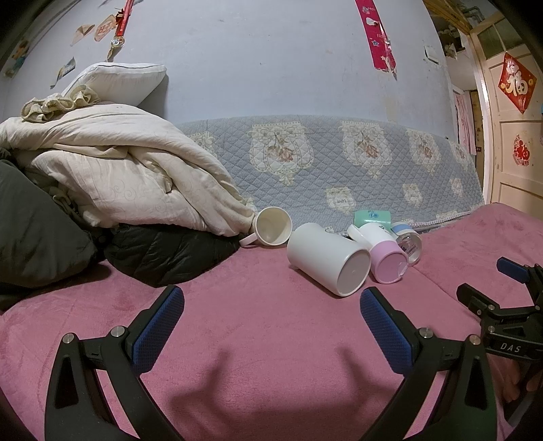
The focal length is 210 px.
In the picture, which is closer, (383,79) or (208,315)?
(208,315)

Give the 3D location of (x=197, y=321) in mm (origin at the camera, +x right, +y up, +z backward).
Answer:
(-86, -111, -214)

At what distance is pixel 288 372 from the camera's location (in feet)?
0.49

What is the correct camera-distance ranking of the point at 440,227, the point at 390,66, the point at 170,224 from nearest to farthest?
the point at 170,224 → the point at 440,227 → the point at 390,66

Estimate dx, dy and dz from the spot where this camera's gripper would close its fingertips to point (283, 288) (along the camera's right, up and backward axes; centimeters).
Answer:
(1.9, -5.5, -16.2)

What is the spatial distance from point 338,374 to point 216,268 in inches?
10.53

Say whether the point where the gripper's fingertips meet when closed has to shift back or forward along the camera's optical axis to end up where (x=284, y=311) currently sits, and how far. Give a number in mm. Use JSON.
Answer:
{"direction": "forward", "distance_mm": 109}

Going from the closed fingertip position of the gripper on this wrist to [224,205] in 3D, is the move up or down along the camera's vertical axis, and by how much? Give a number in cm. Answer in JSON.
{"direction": "up", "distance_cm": 7.6}

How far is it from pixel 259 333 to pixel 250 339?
0.52 inches

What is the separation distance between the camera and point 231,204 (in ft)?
1.36

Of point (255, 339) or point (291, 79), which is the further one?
point (291, 79)

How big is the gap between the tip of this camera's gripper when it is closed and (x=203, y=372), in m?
0.11

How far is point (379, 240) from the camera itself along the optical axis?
31.6 centimetres

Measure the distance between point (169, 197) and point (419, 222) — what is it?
0.71 m

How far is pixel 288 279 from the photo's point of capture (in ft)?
1.04

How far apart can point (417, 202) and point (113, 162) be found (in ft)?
2.81

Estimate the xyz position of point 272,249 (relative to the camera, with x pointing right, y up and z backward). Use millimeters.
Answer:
(3, -50, -435)

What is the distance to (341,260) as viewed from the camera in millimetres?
247

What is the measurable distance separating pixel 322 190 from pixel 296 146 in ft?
0.51

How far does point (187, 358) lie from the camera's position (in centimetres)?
15.8

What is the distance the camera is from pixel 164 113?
24.60 inches

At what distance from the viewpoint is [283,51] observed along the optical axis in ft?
1.92

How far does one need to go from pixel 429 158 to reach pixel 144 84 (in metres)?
1.07

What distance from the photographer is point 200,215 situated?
0.38m

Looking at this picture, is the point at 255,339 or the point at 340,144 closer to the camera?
the point at 255,339

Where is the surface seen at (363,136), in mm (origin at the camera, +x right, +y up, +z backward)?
(312, 299, -606)

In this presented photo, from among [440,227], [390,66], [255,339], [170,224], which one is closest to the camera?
[255,339]
